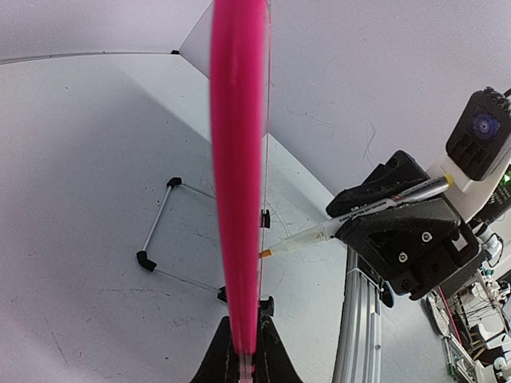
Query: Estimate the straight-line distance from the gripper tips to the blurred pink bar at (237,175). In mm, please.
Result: 77 mm
